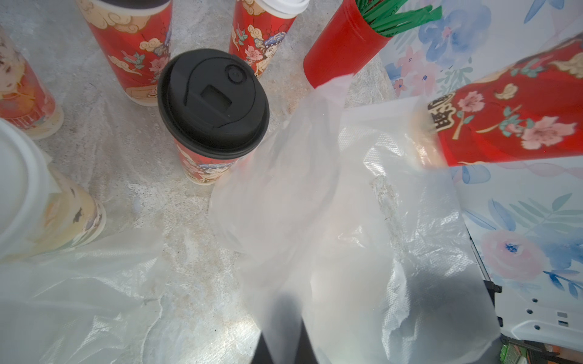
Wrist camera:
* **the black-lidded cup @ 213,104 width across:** 8 cm
